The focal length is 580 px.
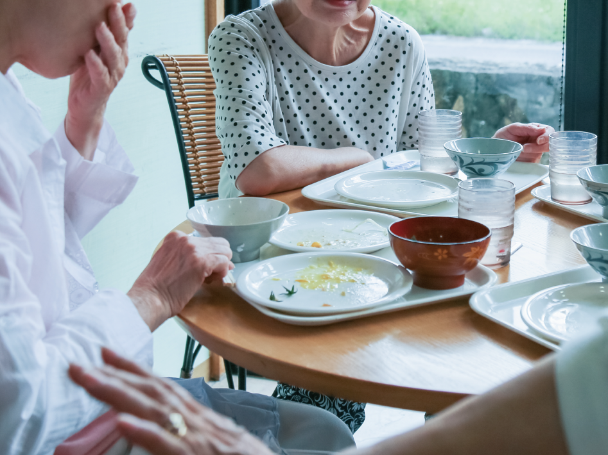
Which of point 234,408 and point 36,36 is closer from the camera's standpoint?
point 36,36

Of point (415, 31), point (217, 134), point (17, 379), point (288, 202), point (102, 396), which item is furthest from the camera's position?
point (415, 31)

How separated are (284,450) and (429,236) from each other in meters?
0.45

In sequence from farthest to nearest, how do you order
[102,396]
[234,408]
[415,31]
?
[415,31]
[234,408]
[102,396]

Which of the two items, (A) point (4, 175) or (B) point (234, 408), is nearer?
(A) point (4, 175)

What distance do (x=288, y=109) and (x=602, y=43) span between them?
1.22 metres

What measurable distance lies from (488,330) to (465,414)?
0.33 m

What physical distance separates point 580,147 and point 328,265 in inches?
27.0

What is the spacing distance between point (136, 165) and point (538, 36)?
168 cm

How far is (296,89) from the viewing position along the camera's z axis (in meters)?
1.91

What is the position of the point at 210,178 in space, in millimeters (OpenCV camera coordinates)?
(-353, -185, 2182)

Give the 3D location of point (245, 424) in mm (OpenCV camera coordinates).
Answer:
(-107, 362, 1062)

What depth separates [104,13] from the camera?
936 mm

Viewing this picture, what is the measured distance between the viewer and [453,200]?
4.48 ft

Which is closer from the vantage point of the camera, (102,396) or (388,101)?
(102,396)

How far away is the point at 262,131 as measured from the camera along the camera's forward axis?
1.63 m

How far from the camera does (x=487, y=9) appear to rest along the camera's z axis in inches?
94.3

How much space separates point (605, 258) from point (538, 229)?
0.33 metres

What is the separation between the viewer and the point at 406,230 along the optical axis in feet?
3.32

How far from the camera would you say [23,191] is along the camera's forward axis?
88 cm

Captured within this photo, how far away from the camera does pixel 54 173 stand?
0.98 m

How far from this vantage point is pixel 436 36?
2.58 meters

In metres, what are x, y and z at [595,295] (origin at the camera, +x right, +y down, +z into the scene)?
(0.45, 0.10, 0.89)
